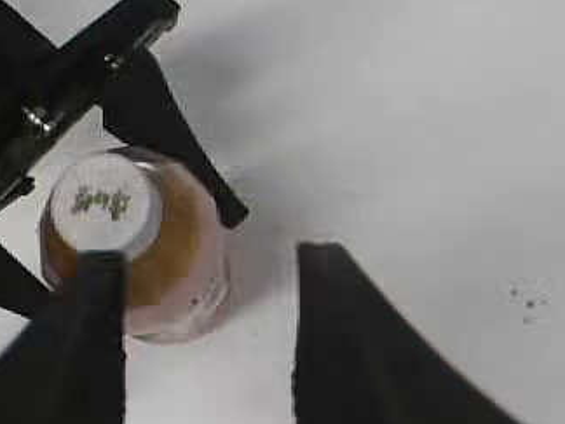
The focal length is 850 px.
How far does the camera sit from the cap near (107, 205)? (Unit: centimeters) Around 23.8 centimetres.
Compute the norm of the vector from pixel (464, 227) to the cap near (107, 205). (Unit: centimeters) Approximately 26.2 centimetres.
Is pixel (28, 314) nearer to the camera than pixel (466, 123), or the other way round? Going with pixel (28, 314).
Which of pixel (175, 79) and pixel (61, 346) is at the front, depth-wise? That's pixel (61, 346).
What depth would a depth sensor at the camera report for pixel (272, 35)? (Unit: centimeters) Estimated at 47.9 centimetres.
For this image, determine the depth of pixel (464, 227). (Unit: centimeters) Roughly 45.7 centimetres.
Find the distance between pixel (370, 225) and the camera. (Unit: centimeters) 45.7 centimetres or so.
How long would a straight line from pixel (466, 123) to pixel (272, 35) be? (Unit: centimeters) Roughly 11.7 centimetres in a straight line.
